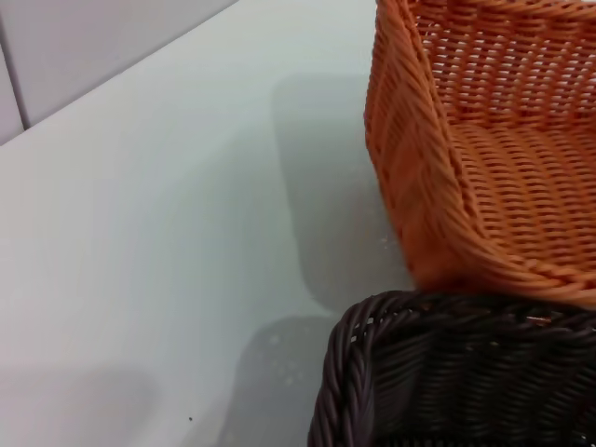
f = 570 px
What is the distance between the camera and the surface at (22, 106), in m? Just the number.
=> 0.370
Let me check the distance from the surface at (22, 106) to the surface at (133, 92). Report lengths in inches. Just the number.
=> 3.1
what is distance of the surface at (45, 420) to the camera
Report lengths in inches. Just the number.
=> 11.0
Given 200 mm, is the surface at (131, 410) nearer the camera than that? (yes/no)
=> No
